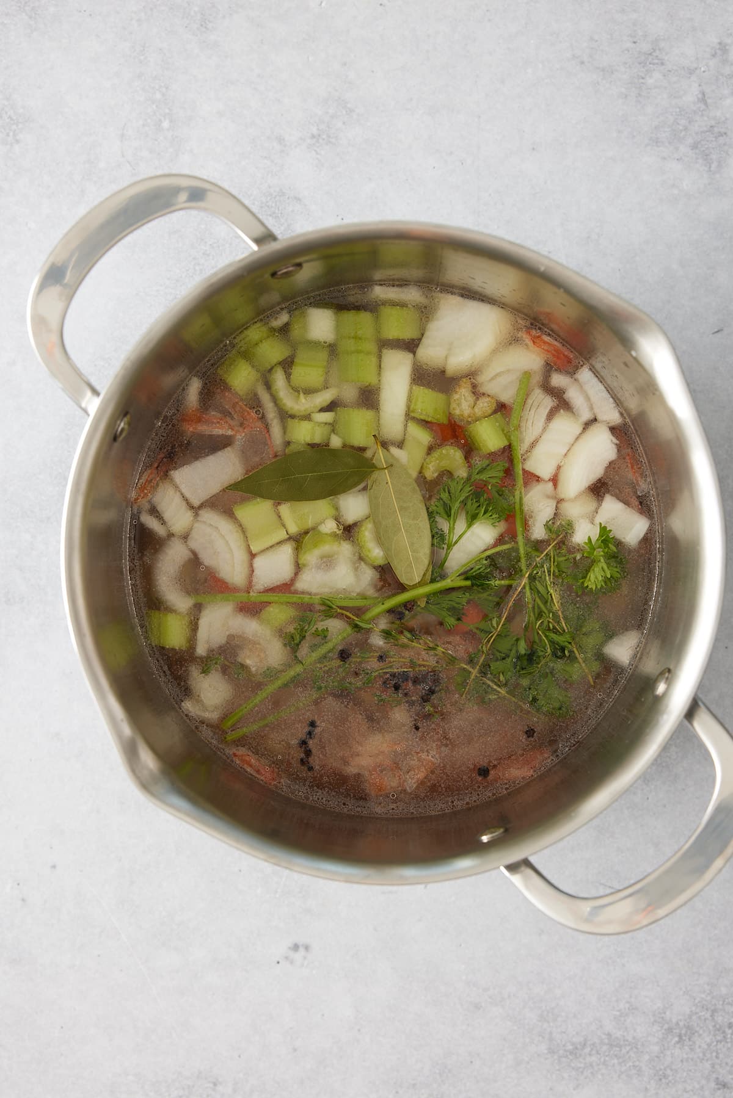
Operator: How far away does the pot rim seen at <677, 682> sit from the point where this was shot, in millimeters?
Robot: Roughly 392 mm.
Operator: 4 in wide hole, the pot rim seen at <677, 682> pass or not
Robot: no
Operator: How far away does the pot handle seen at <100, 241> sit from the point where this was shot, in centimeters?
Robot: Roughly 37.4 cm from the viewpoint.
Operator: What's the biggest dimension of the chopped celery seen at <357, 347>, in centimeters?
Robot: around 3.2 cm
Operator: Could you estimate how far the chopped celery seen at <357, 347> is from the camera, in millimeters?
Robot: It's roughly 429 mm from the lens.
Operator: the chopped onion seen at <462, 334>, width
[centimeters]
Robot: About 3.4 cm across.
